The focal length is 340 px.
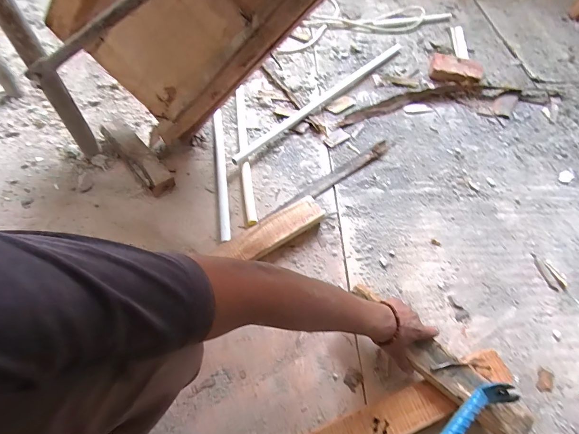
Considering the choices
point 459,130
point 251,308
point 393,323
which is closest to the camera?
point 251,308

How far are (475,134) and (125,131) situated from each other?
0.955 metres

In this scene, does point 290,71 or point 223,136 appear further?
point 290,71

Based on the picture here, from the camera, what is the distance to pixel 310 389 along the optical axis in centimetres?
58.2

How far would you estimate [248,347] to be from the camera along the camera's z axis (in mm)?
599

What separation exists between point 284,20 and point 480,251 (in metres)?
0.633

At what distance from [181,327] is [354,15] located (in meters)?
1.374

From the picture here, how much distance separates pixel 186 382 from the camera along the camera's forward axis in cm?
31.1

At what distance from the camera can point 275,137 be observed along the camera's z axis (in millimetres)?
871

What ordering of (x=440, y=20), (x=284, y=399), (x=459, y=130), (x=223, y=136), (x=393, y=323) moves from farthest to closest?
(x=440, y=20) → (x=459, y=130) → (x=223, y=136) → (x=284, y=399) → (x=393, y=323)

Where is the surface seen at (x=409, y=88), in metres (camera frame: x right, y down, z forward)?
(0.374, -0.401, 1.049)

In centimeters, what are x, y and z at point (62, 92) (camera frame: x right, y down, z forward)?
(-44.7, -24.5, 66.1)

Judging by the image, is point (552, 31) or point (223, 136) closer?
point (223, 136)

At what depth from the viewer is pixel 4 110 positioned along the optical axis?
0.856 meters

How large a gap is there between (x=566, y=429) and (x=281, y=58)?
3.745ft

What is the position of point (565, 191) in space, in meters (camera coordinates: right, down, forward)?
(0.717, -0.066, 0.874)

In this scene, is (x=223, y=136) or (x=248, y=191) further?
(x=223, y=136)

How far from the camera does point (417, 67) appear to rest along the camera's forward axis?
1.129 meters

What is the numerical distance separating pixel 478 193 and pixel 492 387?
495 mm

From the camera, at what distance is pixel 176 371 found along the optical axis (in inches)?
11.72

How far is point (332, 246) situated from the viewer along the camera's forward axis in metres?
0.737

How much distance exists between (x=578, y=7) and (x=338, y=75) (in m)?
1.136

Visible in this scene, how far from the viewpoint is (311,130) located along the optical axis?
917 millimetres
